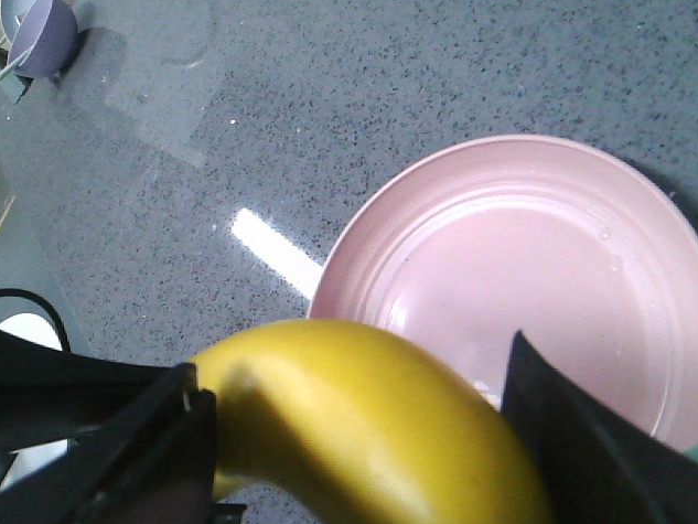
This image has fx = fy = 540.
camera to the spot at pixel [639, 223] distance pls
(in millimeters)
225 millimeters

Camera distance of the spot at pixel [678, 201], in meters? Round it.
0.23 meters

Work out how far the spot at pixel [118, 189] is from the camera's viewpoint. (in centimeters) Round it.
57 centimeters

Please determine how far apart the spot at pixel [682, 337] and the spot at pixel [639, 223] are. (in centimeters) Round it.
5 centimeters

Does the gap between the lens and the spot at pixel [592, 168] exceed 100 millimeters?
yes

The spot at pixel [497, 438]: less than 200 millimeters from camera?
yes

